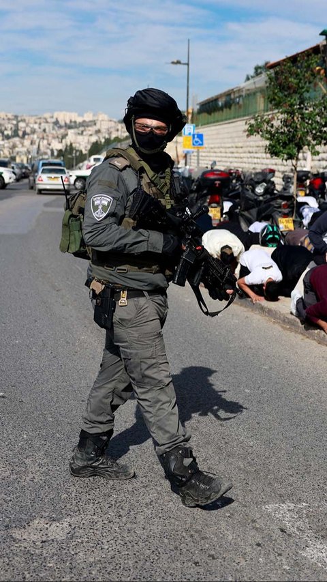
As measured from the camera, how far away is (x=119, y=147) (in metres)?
3.79

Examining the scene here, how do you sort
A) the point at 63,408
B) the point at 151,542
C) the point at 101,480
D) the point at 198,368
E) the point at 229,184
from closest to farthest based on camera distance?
the point at 151,542
the point at 101,480
the point at 63,408
the point at 198,368
the point at 229,184

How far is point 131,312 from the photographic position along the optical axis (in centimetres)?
374

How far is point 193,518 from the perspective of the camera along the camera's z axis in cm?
365

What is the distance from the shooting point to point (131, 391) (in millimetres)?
4059

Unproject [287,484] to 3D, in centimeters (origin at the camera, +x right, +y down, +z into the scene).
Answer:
(67, 105, 410)

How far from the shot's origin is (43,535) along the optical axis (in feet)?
11.3

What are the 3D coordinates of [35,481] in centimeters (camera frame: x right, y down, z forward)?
(-69, 103, 407)

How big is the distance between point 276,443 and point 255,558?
1.52 m

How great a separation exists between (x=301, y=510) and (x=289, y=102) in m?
12.0

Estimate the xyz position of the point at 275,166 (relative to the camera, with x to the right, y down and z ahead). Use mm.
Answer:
(5021, -5555, 33719)

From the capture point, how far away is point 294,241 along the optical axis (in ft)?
36.8

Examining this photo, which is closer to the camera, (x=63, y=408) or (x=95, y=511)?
(x=95, y=511)

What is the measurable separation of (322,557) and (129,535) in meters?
0.86

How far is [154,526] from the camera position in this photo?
139 inches

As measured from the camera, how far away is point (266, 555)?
3297 mm

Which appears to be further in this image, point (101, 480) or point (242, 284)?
point (242, 284)

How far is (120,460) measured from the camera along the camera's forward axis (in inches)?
173

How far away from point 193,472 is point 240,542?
42cm

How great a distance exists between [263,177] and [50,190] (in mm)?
21973

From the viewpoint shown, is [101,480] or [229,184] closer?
[101,480]

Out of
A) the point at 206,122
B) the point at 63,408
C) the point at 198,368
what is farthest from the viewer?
the point at 206,122

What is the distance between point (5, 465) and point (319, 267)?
4.23 m
